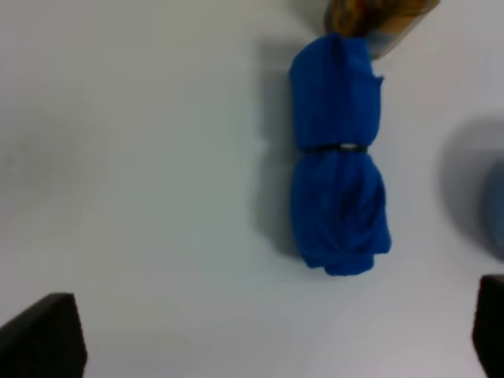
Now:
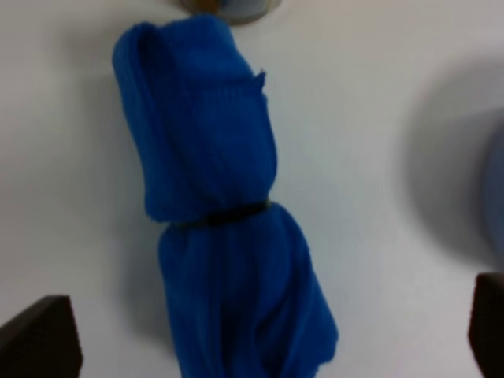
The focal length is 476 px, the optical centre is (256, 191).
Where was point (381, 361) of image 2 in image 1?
[400, 283]
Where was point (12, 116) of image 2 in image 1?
[219, 85]
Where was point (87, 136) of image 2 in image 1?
[256, 106]
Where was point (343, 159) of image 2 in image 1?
[394, 155]
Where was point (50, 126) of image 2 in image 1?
[238, 95]
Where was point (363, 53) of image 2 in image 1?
[413, 99]
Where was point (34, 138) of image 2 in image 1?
[228, 100]
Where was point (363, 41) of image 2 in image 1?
[413, 93]
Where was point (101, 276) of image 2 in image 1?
[247, 184]
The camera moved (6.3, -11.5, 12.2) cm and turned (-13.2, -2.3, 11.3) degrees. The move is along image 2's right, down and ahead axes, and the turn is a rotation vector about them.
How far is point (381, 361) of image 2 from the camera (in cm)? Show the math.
Same point in image 1: (400, 283)
Lens distortion: small
Corrected for the turn = (400, 283) rotated by (13.2, 2.3, -11.3) degrees = (424, 142)
Shift in y = 142 - 361 = -219 px
Pixels from centre = 142 - 191 = -49 px
Depth = (focal length * move down - pixels from centre * move ahead) / shift = (476 * (-11.5) - (-49) * 12.2) / (-219) = (-5474 - (-597.8)) / (-219) = -4876.2 / (-219) = 22.3 cm
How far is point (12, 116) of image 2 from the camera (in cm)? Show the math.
Same point in image 1: (219, 85)
Lens distortion: small
Corrected for the turn = (219, 85) rotated by (13.2, 2.3, -11.3) degrees = (203, -29)
Shift in x = 203 - 12 = 191 px
Pixels from centre = 203 - 256 = -53 px
Depth = (focal length * move right - pixels from centre * move ahead) / shift = (476 * 6.3 - (-53) * 12.2) / 191 = (2998.8 - (-646.6)) / 191 = 3645.4 / 191 = 19.1 cm
